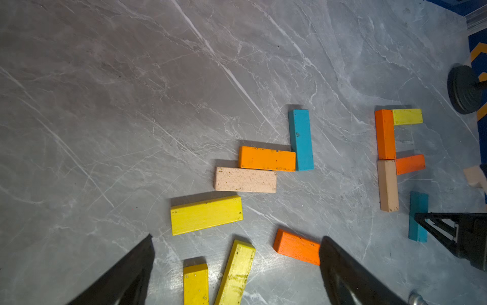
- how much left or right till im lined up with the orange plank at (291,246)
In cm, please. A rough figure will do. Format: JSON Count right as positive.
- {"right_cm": 8}
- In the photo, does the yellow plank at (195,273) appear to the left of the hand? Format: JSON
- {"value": true}
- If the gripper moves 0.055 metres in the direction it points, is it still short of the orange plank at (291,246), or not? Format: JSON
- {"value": true}
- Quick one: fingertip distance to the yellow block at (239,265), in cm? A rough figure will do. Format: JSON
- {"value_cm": 15}
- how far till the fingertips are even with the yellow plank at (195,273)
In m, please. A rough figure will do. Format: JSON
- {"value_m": 0.06}
